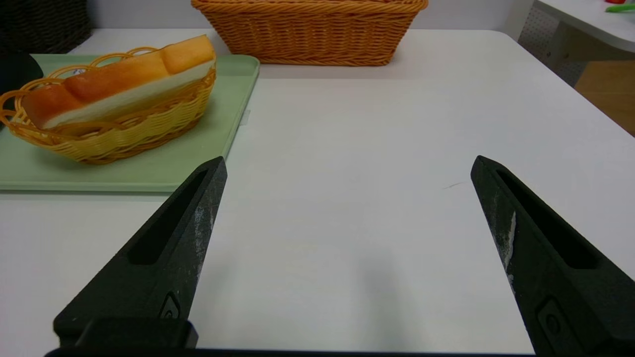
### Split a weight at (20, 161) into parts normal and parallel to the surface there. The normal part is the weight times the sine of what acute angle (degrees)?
89

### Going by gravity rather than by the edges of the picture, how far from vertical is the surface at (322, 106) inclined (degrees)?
90

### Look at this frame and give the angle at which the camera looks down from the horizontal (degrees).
42

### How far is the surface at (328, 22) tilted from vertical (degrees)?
31

